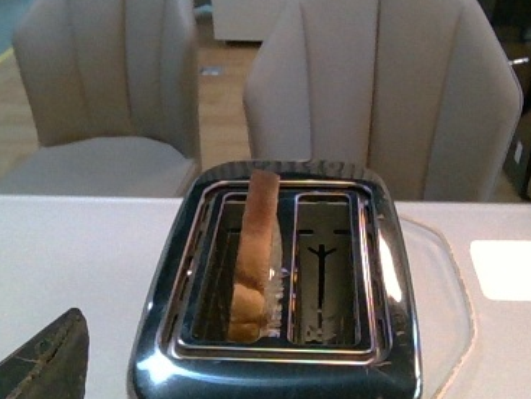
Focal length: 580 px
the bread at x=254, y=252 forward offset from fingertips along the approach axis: 0.193m
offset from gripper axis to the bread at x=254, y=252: Left: 0.021m / down: 0.117m
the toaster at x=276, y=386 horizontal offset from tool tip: Left: 0.008m
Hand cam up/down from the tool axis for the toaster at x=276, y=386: Down
